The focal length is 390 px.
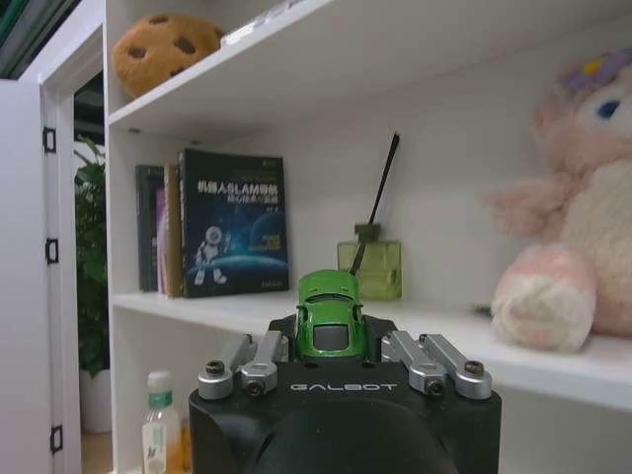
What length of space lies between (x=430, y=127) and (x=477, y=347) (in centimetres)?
35.2

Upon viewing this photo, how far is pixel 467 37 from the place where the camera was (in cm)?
44.5

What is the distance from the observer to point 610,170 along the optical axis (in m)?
0.340

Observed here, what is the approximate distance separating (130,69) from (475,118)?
0.583m

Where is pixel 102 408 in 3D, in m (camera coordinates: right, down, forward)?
(-1.284, 1.034, 2.338)

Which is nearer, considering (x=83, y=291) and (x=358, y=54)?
(x=358, y=54)

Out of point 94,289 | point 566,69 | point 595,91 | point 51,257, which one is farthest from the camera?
point 94,289

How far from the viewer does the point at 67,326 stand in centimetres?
200.4

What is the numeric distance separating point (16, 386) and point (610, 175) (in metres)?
2.420

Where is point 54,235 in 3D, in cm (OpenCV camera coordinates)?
(-132.6, -2.1, 197.1)

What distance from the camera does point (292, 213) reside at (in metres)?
0.740

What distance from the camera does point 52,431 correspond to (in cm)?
196.7

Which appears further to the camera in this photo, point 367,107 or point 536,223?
point 367,107

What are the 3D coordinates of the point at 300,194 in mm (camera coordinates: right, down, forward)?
(-22, -85, 726)

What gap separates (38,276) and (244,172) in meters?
1.776

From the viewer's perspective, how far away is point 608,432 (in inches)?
16.74

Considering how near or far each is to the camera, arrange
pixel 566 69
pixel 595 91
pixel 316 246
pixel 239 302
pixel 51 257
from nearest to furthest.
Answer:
pixel 595 91 → pixel 566 69 → pixel 239 302 → pixel 316 246 → pixel 51 257

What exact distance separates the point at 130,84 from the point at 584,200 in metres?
0.710

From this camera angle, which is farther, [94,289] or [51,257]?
[94,289]

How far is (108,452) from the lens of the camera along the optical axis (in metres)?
2.233

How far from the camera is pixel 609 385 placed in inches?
9.19

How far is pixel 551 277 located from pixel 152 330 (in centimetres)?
73.8

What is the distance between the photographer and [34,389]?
6.282 ft
